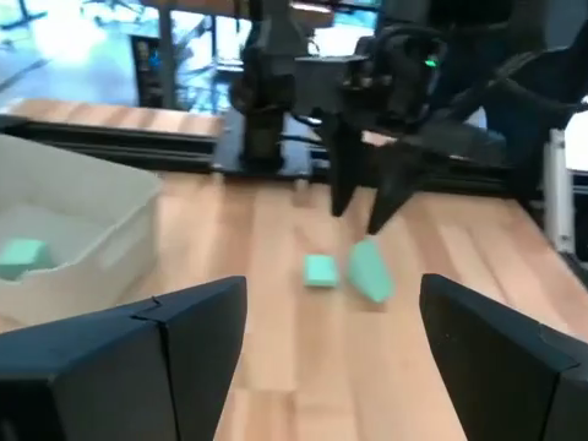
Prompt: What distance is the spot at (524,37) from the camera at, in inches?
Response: It's about 9 inches away.

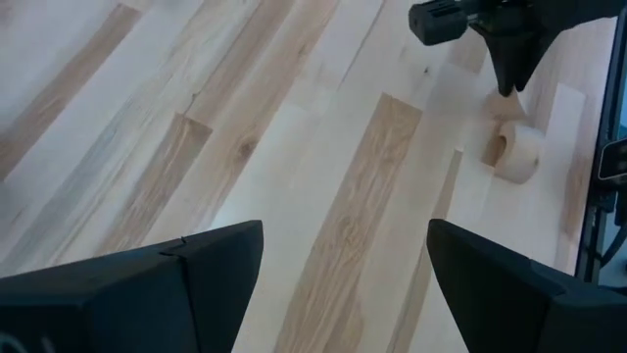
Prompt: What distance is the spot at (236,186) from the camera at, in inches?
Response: It's about 11 inches away.

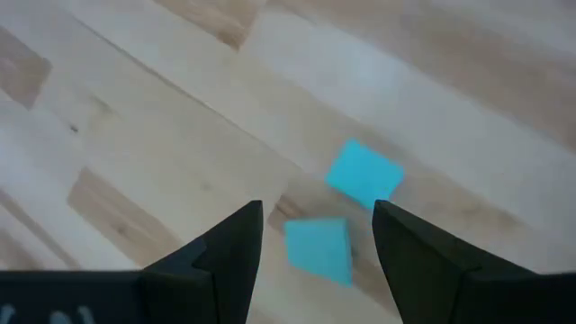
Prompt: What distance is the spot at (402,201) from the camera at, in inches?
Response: It's about 7 inches away.

